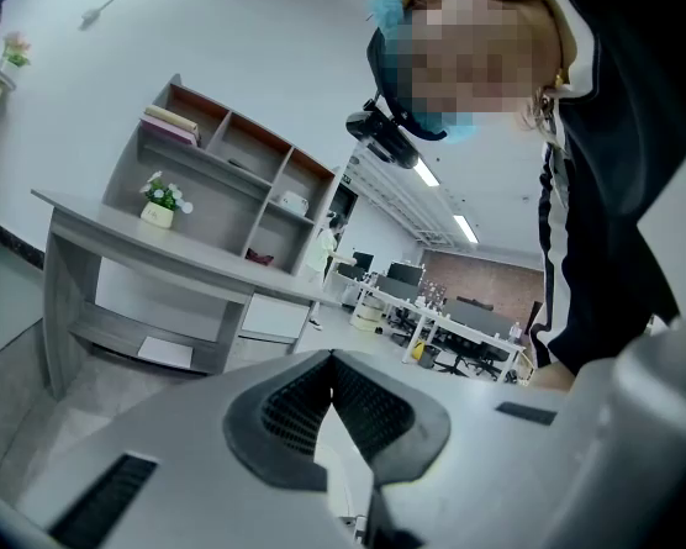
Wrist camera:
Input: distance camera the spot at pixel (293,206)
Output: Around 81.5cm.
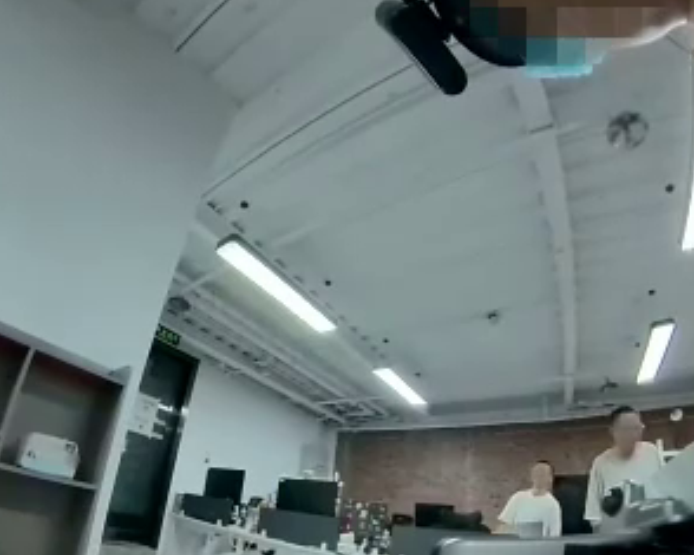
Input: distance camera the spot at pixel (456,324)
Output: Around 354.6cm.
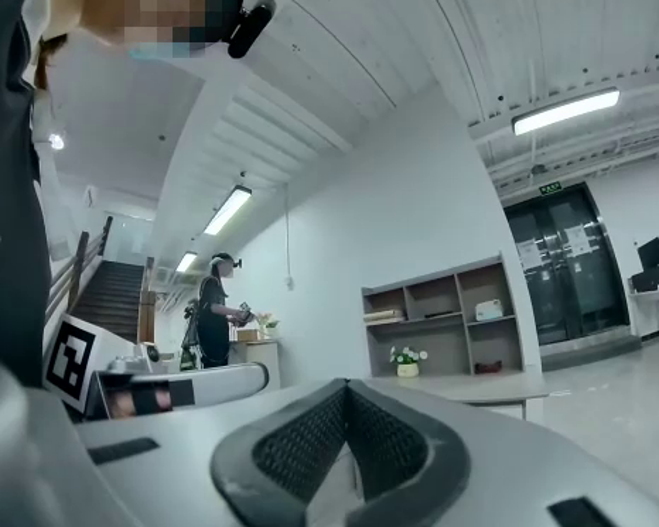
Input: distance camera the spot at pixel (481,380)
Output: Around 75.5cm.
